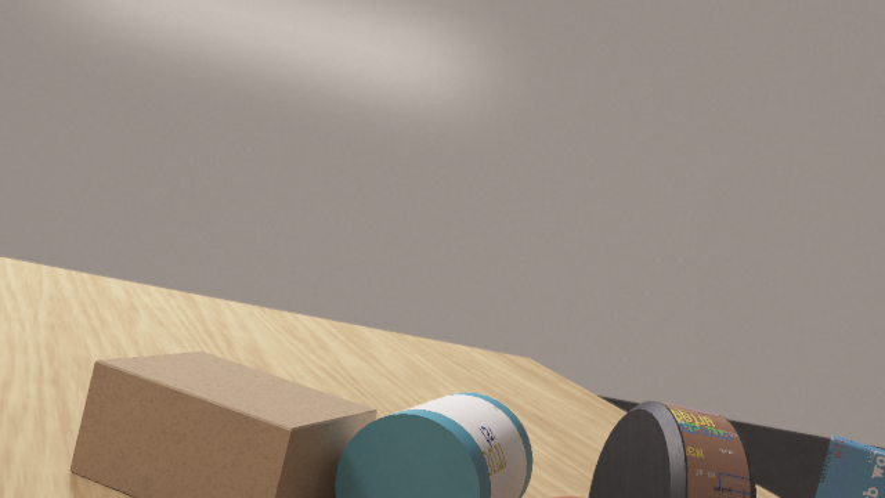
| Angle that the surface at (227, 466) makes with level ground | 90° |
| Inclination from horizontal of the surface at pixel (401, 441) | 90° |
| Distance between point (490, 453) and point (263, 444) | 91 mm |
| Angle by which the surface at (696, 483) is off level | 59° |
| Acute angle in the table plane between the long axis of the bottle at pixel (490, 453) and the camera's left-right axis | 71° |
